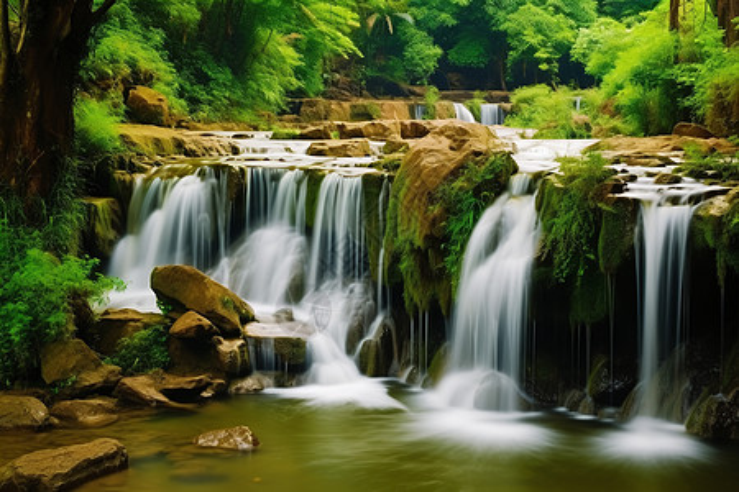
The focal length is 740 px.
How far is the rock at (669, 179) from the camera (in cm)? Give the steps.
Edge pixels: (654, 178), (682, 179)
Physical span ≈ 33.7 cm
Span in pixels = √((682 − 654)² + (179 − 178)²) = 28 px
Distance from the camera = focal length × physical span ÷ span in pixels = 740 × 33.7 ÷ 28 = 890.6 cm
